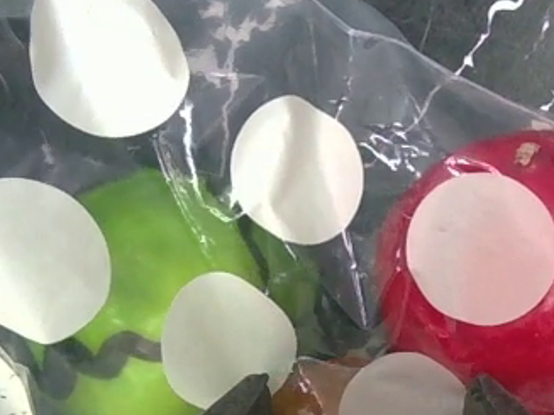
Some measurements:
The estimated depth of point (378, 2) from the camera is 22 cm.
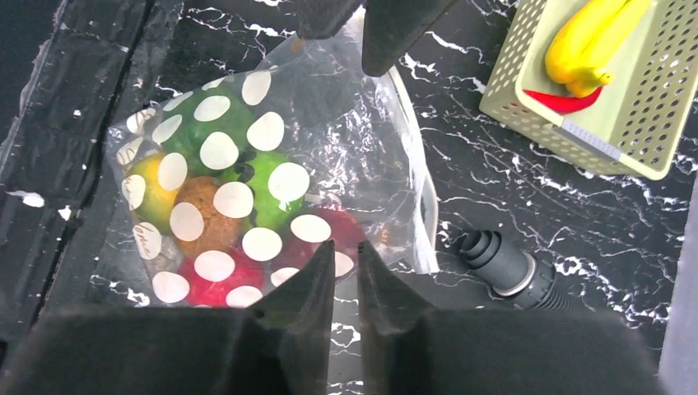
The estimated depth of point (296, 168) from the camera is 25 cm.
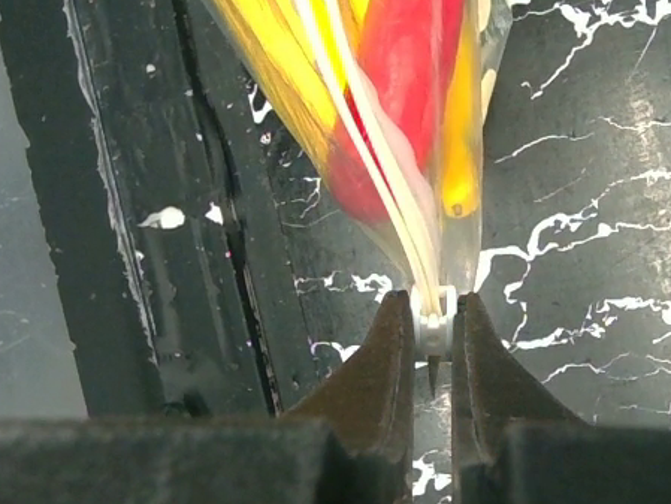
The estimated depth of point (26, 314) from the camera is 45 cm.
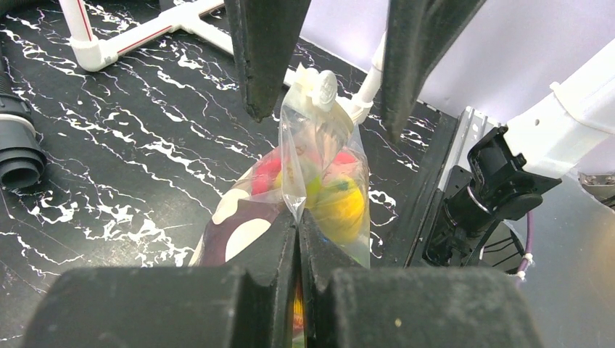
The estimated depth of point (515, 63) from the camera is 55 cm.
